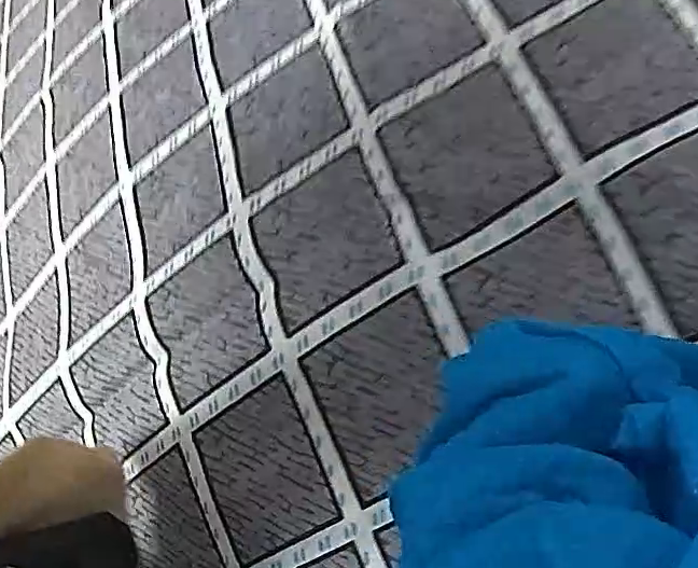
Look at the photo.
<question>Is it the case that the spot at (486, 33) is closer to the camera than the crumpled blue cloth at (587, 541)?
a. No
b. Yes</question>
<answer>a.</answer>
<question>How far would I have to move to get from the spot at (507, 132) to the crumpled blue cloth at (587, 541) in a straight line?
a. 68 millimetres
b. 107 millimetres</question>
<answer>b.</answer>
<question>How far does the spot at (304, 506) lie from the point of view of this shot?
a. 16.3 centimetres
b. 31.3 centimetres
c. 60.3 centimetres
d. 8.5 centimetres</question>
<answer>a.</answer>
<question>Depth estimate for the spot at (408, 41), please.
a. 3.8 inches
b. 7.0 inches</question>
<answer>b.</answer>
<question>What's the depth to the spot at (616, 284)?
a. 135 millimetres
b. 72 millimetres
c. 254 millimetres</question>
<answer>a.</answer>
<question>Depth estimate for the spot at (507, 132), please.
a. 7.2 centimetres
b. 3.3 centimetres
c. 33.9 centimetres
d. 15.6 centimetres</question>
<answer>d.</answer>
